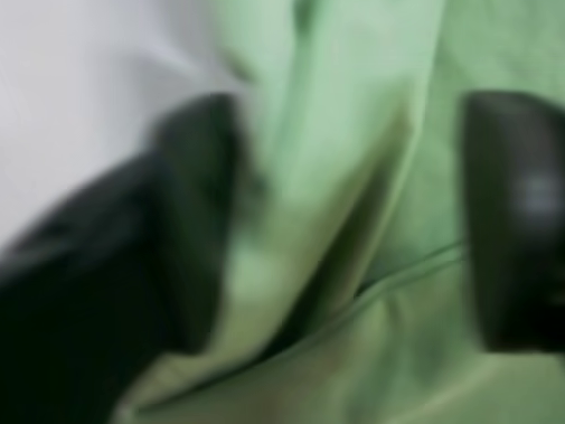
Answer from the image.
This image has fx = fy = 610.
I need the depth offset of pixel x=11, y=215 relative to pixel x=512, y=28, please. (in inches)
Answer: 4.0
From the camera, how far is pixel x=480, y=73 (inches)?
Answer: 6.2
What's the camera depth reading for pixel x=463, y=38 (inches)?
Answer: 6.2
